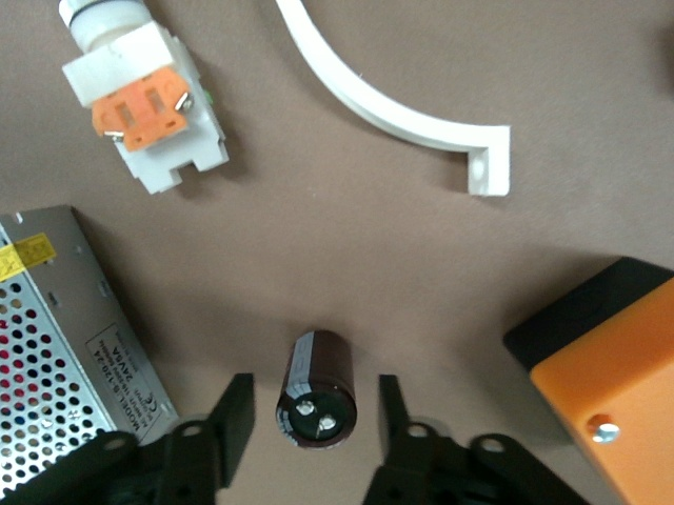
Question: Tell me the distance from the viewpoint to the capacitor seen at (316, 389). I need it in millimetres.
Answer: 143

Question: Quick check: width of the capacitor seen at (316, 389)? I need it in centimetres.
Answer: 2.7

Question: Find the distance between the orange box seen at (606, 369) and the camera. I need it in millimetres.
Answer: 140

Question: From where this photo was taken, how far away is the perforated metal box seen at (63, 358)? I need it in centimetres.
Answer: 14.9

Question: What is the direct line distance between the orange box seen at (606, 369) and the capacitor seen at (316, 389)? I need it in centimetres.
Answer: 10.1

